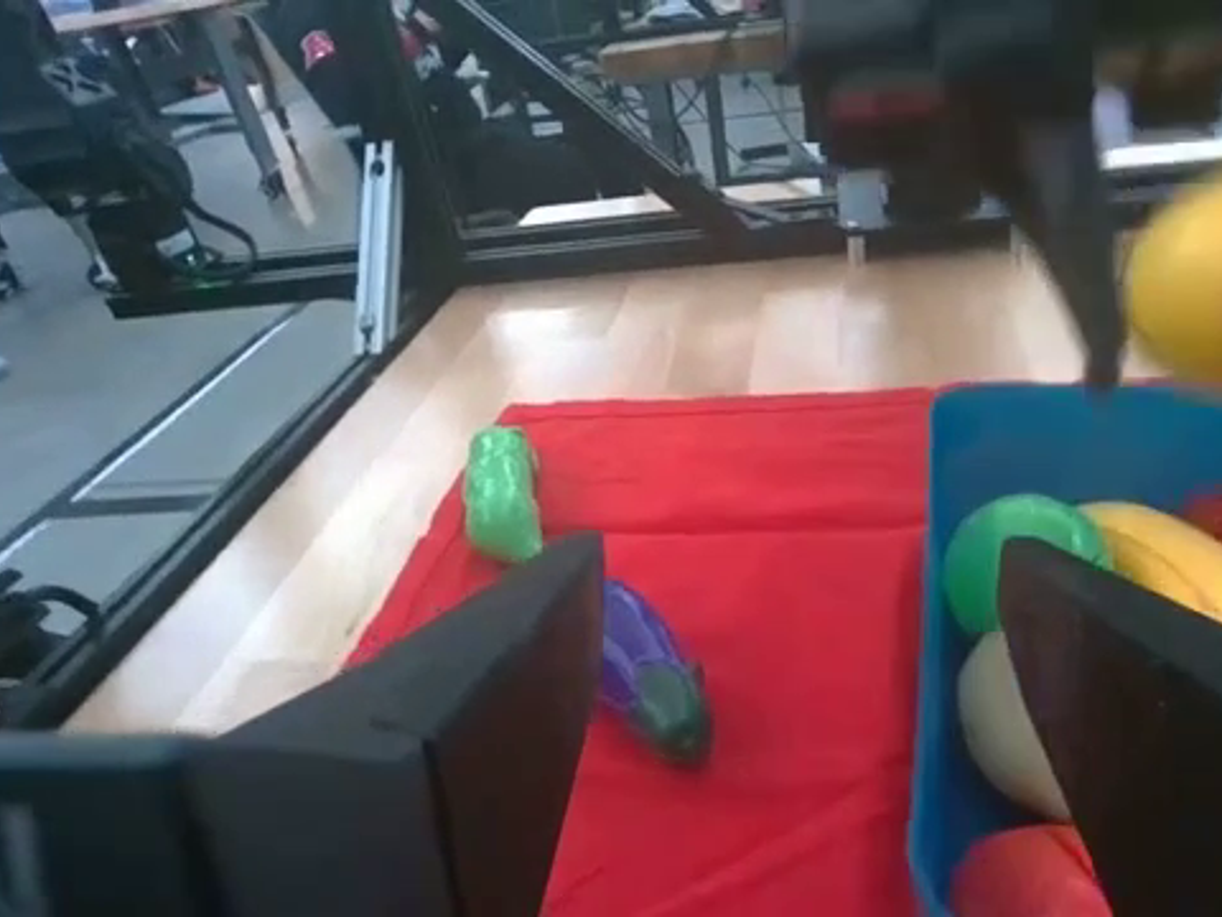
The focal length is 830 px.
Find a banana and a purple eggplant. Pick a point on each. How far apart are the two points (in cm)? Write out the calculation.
Banana: at (1169, 556), depth ≈ 24.1 cm
Purple eggplant: at (650, 676), depth ≈ 24.3 cm
Gap in the image plane ≈ 15.7 cm
Depth gap = 24.3 − 24.1 = 0.2 cm
Straight-line distance = √(gap in the image plane² + depth gap²) = √(15.7² + 0.2²) = 15.7 cm
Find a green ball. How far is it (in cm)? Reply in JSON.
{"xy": [971, 597], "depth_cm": 23.9}
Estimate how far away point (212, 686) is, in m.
0.299
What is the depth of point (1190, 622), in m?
0.079
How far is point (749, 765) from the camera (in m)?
0.240
